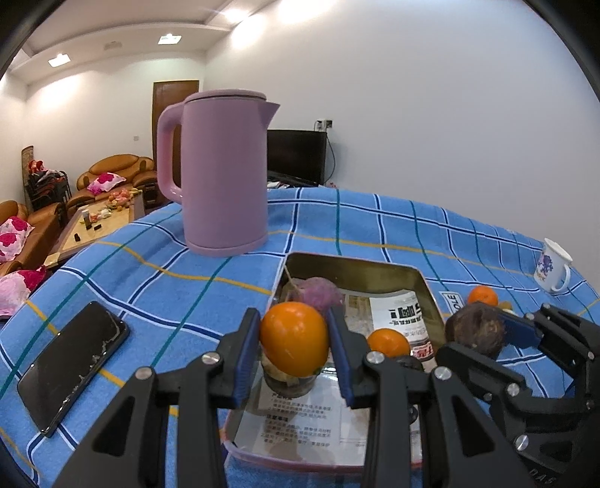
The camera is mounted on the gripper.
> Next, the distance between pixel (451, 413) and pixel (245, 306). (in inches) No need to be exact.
8
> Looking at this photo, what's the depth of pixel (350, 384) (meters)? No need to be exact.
0.07
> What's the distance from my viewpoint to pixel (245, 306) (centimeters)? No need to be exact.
23
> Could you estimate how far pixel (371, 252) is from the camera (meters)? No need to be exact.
0.35
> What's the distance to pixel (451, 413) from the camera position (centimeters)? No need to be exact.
4
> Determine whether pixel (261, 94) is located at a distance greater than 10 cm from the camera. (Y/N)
Y
